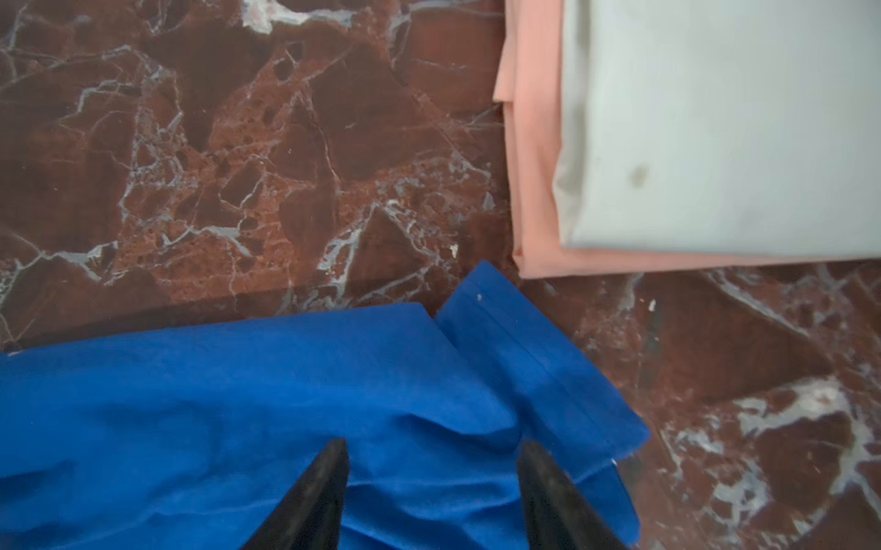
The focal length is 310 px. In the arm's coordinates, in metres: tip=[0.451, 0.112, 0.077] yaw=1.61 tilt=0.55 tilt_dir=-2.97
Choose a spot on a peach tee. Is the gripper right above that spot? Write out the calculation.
Peach tee: at (529, 190)
Spot straight below the gripper: (433, 407)
Error right in the image ≈ 0.044 m
Error up in the image ≈ 0.089 m
Image right, in the arm's axes = (cos(yaw), sin(yaw)) = (cos(1.61), sin(1.61)) = (-0.039, 0.999)
Image up, in the arm's axes = (-sin(yaw), cos(yaw)) = (-0.999, -0.039)
Move = error right × image right + error up × image up = 0.044 × (-0.039, 0.999) + 0.089 × (-0.999, -0.039) = (-0.091, 0.040) m
Goal = tip + move = (0.451, 0.112) + (-0.091, 0.040) = (0.360, 0.152) m
Length of the move = √((-0.091)² + 0.040²) = 0.099 m
Lined up (within 0.02 m)? 0.099 ≥ 0.02, so no
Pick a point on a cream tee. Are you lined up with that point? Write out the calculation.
Cream tee: at (715, 119)
Spot straight below the gripper: (433, 407)
Error right in the image ≈ 0.102 m
Error up in the image ≈ 0.102 m
Image right, in the arm's axes = (cos(yaw), sin(yaw)) = (cos(1.61), sin(1.61)) = (-0.039, 0.999)
Image up, in the arm's axes = (-sin(yaw), cos(yaw)) = (-0.999, -0.039)
Move = error right × image right + error up × image up = 0.102 × (-0.039, 0.999) + 0.102 × (-0.999, -0.039) = (-0.106, 0.098) m
Goal = tip + move = (0.451, 0.112) + (-0.106, 0.098) = (0.345, 0.210) m
Length of the move = √((-0.106)² + 0.098²) = 0.144 m
Lined up (within 0.02 m)? 0.144 ≥ 0.02, so no
